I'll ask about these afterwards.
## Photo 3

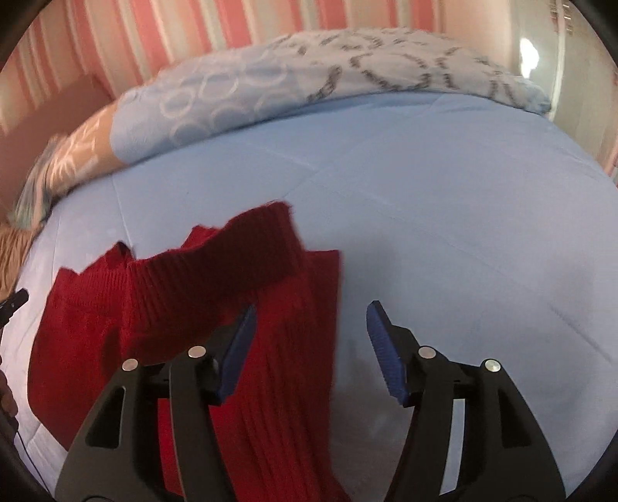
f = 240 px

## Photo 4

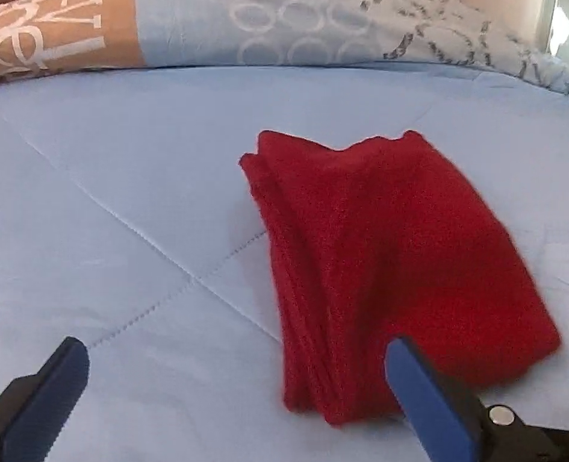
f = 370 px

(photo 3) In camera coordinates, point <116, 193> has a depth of 39.3 cm.
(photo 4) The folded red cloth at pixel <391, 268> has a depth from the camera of 23.6 cm.
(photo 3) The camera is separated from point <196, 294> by 16.2 cm.
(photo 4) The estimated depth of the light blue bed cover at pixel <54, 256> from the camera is 28.6 cm.
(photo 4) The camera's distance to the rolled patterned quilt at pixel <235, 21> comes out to 63.8 cm.
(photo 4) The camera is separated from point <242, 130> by 47.7 cm.
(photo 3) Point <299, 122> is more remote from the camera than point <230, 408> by 27.1 cm.
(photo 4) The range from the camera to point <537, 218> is 39.1 cm.
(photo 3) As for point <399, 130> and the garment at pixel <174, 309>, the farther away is point <399, 130>.
